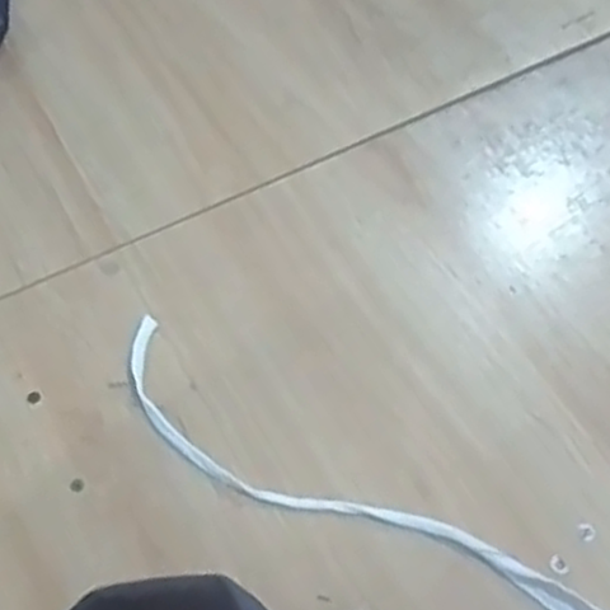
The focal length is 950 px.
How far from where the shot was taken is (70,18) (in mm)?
770

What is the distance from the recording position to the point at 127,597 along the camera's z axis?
0.371 m

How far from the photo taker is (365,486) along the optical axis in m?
0.553

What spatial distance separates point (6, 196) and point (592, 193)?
408mm

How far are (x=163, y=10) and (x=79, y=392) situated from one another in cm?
35.4

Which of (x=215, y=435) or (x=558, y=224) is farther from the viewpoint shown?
(x=558, y=224)

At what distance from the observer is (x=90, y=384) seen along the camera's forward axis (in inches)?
22.69

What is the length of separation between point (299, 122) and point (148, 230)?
0.142 meters

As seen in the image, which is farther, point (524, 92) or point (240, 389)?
point (524, 92)

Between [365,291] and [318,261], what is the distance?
0.122ft

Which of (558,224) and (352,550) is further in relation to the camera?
(558,224)

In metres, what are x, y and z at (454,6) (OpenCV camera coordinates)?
(0.123, -0.247, 0.803)

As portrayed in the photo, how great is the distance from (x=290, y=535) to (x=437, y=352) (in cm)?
15.3

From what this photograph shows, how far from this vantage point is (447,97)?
2.393 ft

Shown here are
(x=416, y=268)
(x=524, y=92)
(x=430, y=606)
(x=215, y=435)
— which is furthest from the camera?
(x=524, y=92)

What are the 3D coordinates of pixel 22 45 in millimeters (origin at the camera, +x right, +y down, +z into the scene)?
(-221, -203, 747)

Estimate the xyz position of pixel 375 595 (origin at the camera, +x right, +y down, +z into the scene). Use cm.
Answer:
(3.8, 15.7, 51.4)

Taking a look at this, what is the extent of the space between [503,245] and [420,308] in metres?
0.080

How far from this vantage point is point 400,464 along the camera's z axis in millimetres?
561

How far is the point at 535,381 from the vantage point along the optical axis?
1.936 feet

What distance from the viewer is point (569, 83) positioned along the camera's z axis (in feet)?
2.412

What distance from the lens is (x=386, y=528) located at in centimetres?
53.3

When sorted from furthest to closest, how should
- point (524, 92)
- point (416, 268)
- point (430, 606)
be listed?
point (524, 92) → point (416, 268) → point (430, 606)
